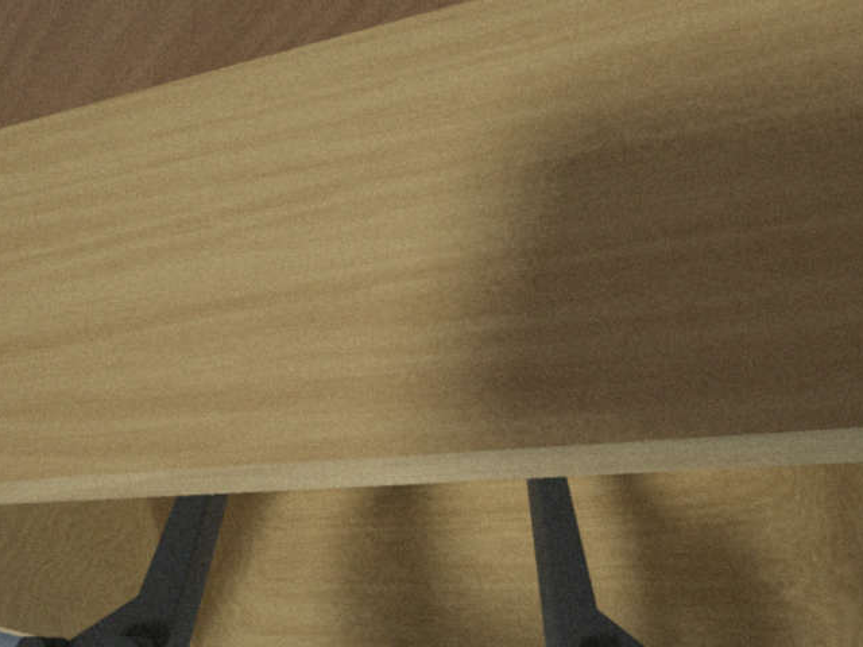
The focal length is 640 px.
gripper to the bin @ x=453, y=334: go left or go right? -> right
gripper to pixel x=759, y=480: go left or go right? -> right
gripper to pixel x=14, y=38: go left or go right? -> left
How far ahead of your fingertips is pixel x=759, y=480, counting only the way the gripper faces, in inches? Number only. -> 0.7
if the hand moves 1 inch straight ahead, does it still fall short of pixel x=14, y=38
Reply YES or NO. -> NO
